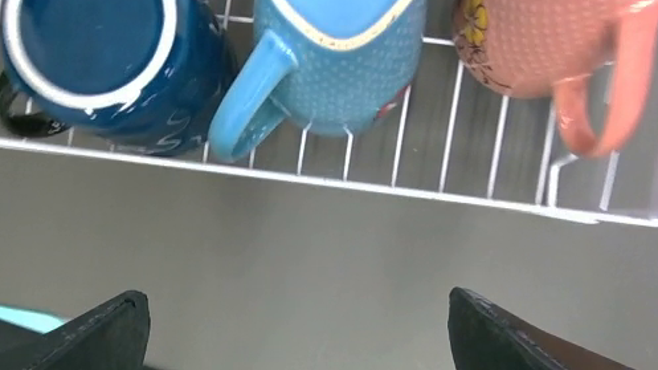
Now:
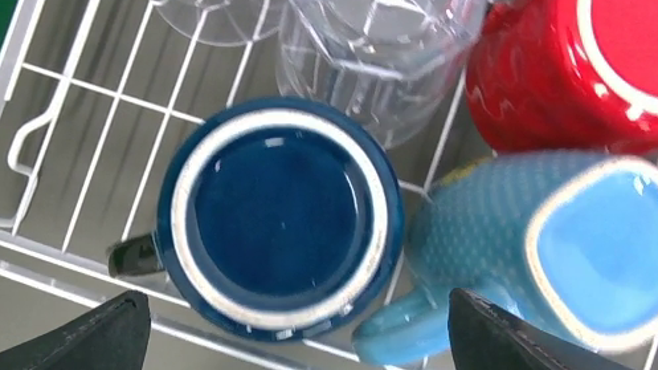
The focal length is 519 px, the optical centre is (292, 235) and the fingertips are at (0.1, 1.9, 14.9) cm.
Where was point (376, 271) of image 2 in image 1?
[174, 40]
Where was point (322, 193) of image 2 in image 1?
out of view
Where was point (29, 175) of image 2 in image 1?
out of view
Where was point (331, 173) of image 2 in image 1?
out of view
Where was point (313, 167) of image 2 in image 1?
out of view
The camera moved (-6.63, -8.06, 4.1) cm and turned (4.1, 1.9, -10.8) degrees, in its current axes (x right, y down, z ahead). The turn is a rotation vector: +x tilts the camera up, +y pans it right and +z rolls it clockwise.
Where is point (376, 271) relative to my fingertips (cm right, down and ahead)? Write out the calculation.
In image 1: (174, 40)
Lens distortion: small
Without the rotation = (174, 40) rotated by (-4.1, -1.9, 10.8) degrees = (194, 60)
Parallax in y = 60 - 271 = -211 px
Pixels from centre = 60 - 235 = -175 px
Depth = (focal length * move down - pixels from centre * move ahead) / parallax = (519 * (-8.06) - (-175) * 4.1) / (-211) = (-4183.14 - (-717.5)) / (-211) = -3465.64 / (-211) = 16.4 cm
Right of the camera = (x - centre x) * depth / focal length = (376 - 292) * 16.4 / 519 = 2.7 cm
Down from the camera = (y - centre y) * depth / focal length = (271 - 235) * 16.4 / 519 = 1.1 cm
From the fingertips = (right, down, depth) - fingertips = (2.7, 1.1, 16.4) - (0.1, 1.9, 14.9) = (2.6, -0.8, 1.5) cm
If I closed now, would that point be between the fingertips? no
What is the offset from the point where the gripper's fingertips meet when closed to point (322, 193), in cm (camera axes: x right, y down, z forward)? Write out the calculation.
In image 1: out of view, so can't triangulate
Depth ~ 16.8 cm
Right of the camera = (x - centre x) * depth / focal length = (322 - 292) * 16.8 / 519 = 1.0 cm
Down from the camera = (y - centre y) * depth / focal length = (193 - 235) * 16.8 / 519 = -1.4 cm
From the fingertips = (right, down, depth) - fingertips = (1.0, -1.4, 16.8) - (0.1, 1.9, 14.9) = (0.9, -3.3, 1.9) cm
If I closed now, would that point be between the fingertips? no
